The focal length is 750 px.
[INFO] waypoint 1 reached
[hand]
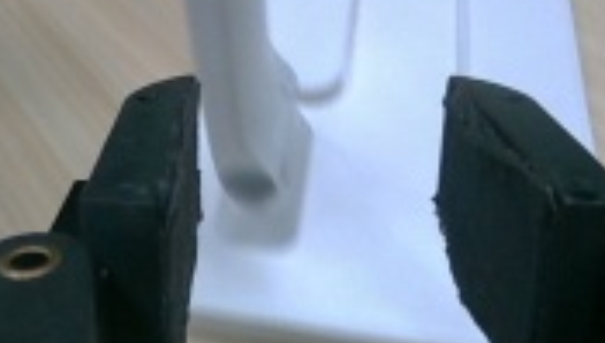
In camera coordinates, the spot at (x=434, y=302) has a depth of 21 centimeters.
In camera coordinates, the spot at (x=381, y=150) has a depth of 24 centimeters.
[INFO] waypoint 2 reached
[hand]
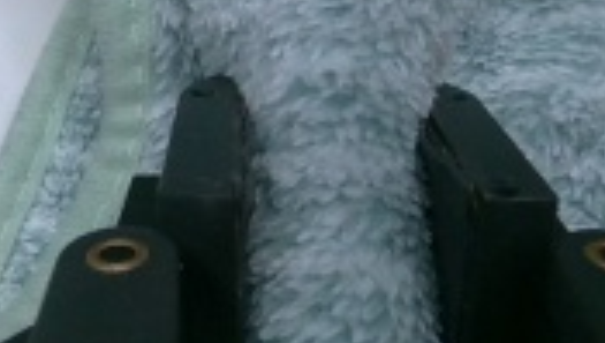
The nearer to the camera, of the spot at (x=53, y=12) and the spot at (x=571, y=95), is the spot at (x=571, y=95).
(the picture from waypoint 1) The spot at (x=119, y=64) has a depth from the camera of 27 centimeters.
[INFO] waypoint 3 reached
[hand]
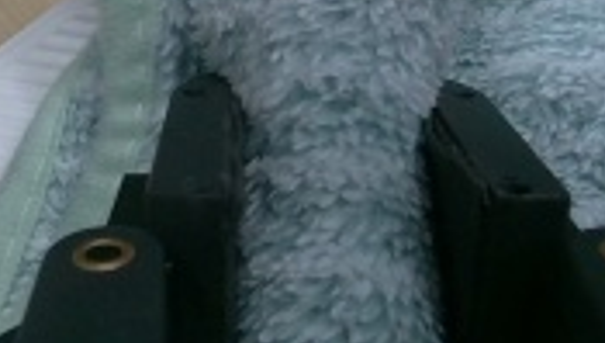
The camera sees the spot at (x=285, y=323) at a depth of 8 centimeters.
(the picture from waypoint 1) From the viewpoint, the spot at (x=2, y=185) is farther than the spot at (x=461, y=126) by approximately 15 centimeters.
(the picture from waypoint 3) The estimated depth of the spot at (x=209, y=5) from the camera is 9 centimeters.
